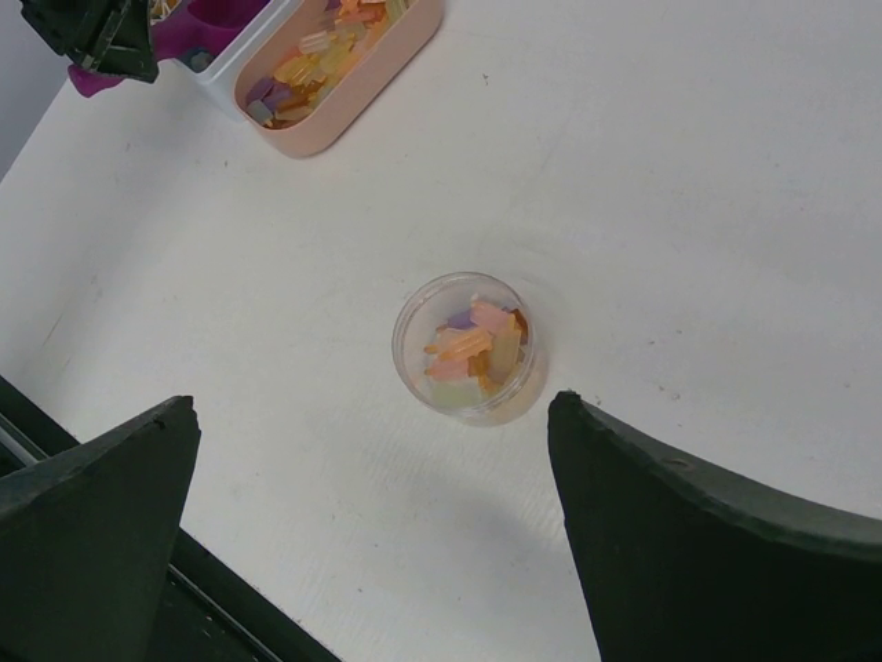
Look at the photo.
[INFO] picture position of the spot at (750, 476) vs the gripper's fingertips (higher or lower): lower
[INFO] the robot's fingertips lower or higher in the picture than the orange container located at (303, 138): lower
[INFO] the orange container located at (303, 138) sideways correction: 56 mm to the left
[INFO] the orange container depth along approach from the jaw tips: 341 mm
